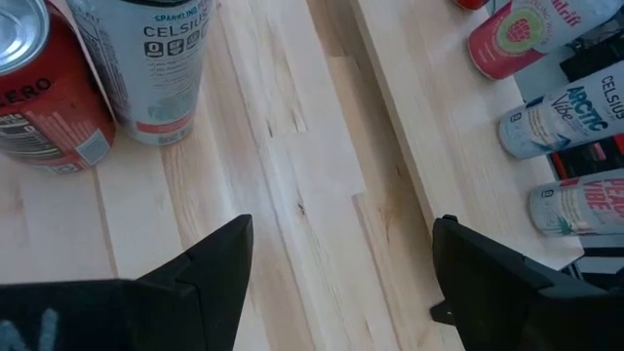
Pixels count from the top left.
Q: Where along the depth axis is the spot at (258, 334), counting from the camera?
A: 239 mm
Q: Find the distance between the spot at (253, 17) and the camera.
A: 311 mm
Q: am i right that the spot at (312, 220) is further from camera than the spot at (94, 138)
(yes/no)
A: Yes
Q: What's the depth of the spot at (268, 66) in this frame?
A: 303 mm
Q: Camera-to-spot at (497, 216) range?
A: 310 mm
